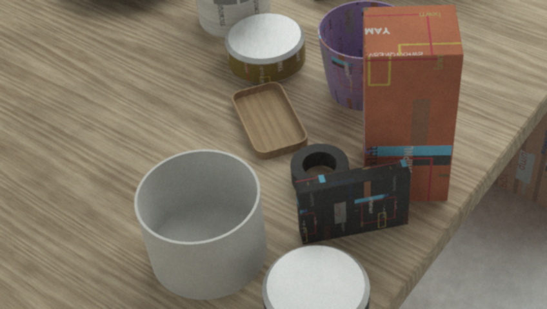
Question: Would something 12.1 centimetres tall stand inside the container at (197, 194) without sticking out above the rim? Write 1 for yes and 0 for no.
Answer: 0

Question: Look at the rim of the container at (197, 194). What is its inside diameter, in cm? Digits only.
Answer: 9.8

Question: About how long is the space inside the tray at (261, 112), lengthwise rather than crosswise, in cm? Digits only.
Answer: 9.3

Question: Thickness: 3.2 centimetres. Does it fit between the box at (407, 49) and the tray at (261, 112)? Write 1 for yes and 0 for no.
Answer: 1

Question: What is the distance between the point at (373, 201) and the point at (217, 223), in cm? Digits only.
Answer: 14.1

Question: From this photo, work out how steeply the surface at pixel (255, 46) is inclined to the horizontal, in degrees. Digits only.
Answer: 0

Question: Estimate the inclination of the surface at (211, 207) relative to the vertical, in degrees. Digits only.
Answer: 90

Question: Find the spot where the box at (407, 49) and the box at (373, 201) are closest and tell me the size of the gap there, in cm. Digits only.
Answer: 1.0

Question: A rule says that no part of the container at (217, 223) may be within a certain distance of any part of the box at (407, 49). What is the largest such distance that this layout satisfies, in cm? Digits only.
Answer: 9.6

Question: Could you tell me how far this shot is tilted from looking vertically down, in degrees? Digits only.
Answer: 44

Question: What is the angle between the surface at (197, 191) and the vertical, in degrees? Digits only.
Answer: 0

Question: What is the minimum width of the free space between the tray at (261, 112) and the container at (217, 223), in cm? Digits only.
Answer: 6.6

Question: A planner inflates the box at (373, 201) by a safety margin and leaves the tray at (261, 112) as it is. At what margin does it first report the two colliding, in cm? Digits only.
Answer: 9.4

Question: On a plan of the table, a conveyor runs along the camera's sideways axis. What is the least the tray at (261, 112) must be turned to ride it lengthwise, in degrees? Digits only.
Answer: 71

